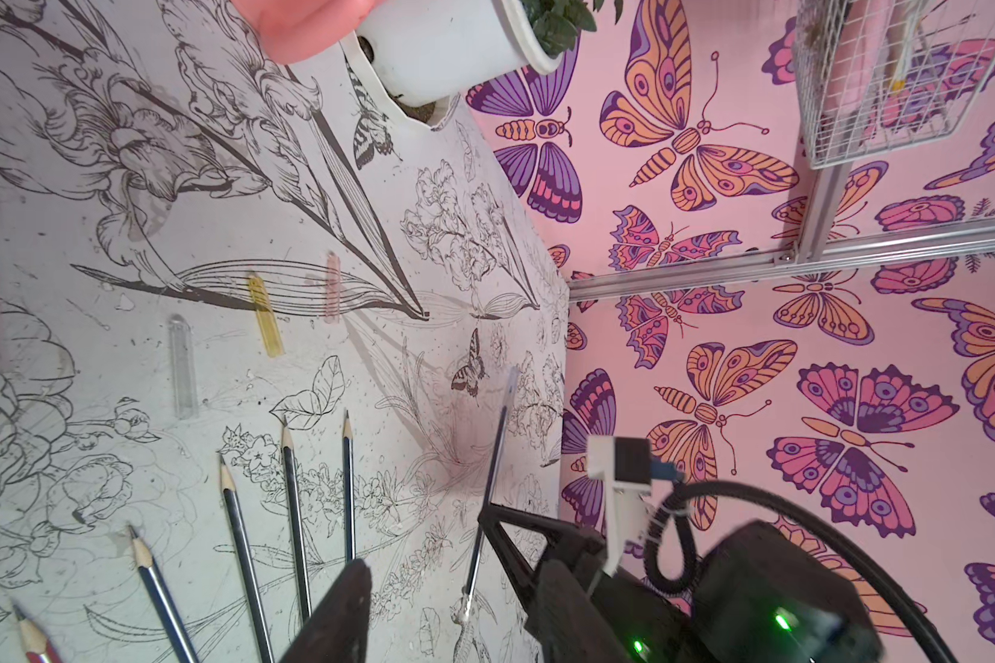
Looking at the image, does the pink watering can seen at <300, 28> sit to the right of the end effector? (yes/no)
No
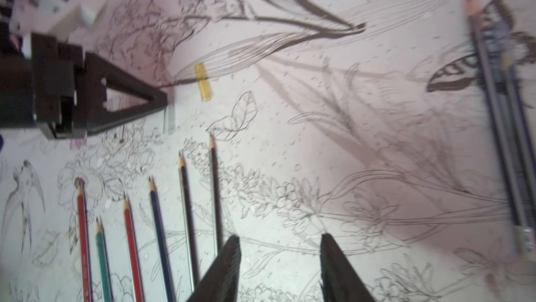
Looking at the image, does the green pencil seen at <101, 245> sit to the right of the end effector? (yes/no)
No
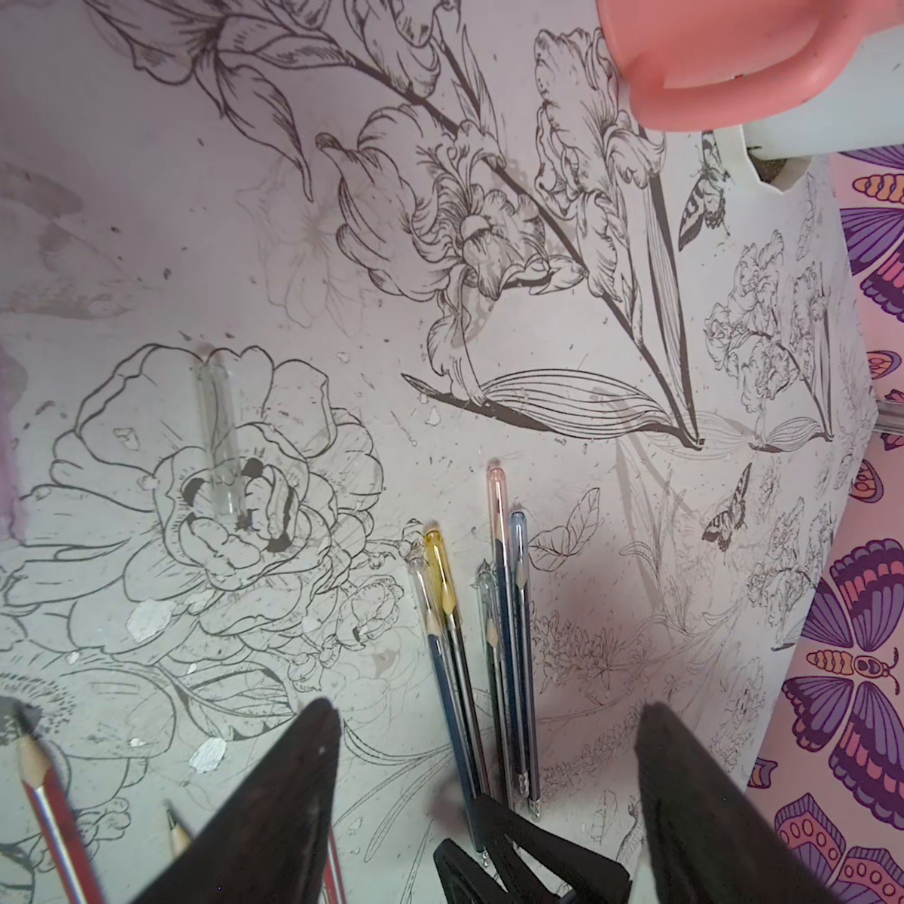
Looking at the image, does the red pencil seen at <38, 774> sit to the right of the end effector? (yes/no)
No
